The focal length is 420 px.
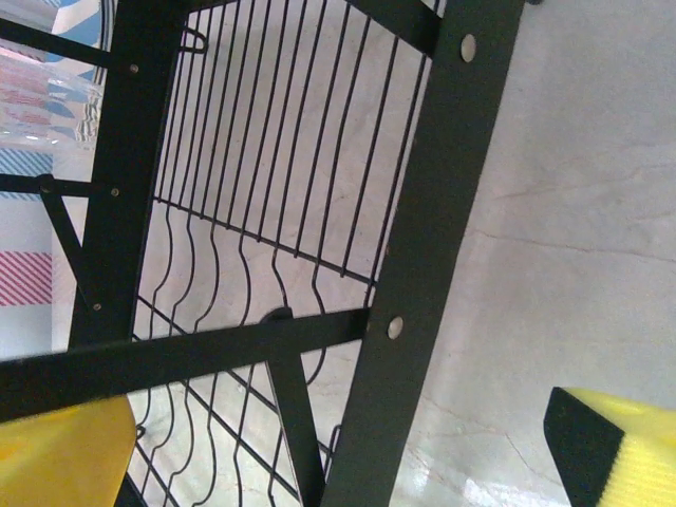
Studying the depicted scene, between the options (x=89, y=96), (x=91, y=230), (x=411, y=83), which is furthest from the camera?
(x=89, y=96)

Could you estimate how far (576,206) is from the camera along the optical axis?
0.156 meters

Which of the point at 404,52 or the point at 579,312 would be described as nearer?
the point at 579,312

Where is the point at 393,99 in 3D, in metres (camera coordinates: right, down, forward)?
(0.031, -0.081, 0.215)

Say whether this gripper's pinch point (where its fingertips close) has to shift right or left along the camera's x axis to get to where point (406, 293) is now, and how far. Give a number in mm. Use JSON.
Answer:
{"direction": "right", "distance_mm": 23}

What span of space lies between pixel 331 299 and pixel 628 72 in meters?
0.169

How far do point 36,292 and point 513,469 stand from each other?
30.19 inches

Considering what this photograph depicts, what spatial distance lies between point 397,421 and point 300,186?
0.157 m

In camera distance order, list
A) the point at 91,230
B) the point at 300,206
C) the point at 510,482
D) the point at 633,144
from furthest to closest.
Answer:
1. the point at 91,230
2. the point at 300,206
3. the point at 510,482
4. the point at 633,144

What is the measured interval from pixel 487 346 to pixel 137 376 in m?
0.142

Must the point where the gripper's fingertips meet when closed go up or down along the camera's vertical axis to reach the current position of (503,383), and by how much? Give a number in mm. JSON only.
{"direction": "down", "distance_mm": 19}

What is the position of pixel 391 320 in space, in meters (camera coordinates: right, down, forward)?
(0.019, 0.022, 0.136)

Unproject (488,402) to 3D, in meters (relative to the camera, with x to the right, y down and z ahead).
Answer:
(0.066, 0.063, 0.177)

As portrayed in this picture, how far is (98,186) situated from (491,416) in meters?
0.316

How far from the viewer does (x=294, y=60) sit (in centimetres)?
26.7

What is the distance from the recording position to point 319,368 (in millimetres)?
243

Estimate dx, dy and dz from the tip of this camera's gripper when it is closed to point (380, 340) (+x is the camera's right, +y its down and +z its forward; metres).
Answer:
(0.014, -0.007, 0.042)

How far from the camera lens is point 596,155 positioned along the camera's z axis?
152 millimetres

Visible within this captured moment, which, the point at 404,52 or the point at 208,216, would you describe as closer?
the point at 404,52

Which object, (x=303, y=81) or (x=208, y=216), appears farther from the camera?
(x=208, y=216)

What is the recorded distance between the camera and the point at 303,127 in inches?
10.29

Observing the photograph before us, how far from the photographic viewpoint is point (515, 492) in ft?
0.549

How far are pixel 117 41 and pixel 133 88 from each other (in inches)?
1.27

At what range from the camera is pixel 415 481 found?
0.653 ft

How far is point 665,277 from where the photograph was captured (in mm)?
137

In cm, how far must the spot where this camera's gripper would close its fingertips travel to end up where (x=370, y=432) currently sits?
5.9

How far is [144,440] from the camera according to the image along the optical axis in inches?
15.98
